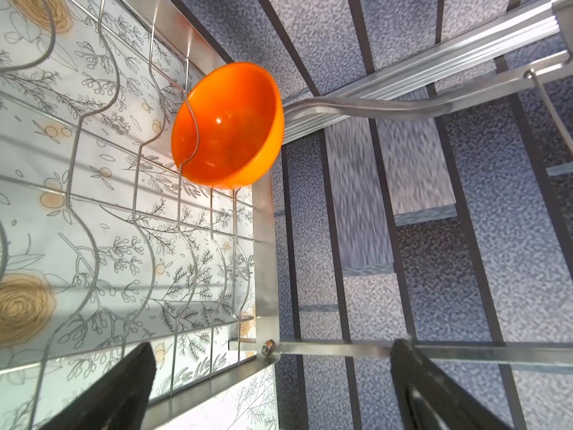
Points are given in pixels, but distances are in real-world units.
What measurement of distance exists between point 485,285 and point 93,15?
50.4cm

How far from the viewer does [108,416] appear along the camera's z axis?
6.9 centimetres

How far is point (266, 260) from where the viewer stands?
28.0 centimetres

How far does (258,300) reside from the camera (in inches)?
10.70

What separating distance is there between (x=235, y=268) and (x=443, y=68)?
41.7 cm

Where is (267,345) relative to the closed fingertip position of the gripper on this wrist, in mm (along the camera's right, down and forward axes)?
(-15, 76, 156)

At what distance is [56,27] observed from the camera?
174mm

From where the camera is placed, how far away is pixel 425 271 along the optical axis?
35.7 cm

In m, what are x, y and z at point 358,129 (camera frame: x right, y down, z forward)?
(0.129, -0.144, 0.446)

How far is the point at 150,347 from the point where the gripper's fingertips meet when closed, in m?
0.049

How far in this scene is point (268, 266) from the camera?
0.278 meters

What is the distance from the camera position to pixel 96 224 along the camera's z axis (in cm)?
17.5

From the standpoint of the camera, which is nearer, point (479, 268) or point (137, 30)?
point (137, 30)

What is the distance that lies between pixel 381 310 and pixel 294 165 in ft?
0.948

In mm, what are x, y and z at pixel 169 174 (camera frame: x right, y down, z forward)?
(-124, -40, 246)

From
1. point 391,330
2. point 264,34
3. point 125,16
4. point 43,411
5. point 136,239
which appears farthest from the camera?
point 391,330

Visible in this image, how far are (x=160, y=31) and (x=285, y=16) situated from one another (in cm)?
16.9

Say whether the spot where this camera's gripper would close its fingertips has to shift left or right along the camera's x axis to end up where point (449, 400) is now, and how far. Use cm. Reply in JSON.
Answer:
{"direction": "right", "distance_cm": 5.1}

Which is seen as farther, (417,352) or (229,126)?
(229,126)

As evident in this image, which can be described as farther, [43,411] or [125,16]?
[125,16]

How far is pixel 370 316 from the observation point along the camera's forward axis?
0.379 metres

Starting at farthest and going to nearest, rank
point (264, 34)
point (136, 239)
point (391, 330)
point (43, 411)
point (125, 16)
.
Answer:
point (391, 330) → point (264, 34) → point (125, 16) → point (136, 239) → point (43, 411)

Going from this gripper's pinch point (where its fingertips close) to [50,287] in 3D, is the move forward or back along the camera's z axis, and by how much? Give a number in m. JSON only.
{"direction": "forward", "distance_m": 0.049}

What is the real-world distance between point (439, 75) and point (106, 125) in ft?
1.480

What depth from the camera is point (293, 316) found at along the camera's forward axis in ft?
1.429

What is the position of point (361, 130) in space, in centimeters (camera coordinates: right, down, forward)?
(13.2, -14.1, 44.3)

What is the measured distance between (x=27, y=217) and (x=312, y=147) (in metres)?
0.425
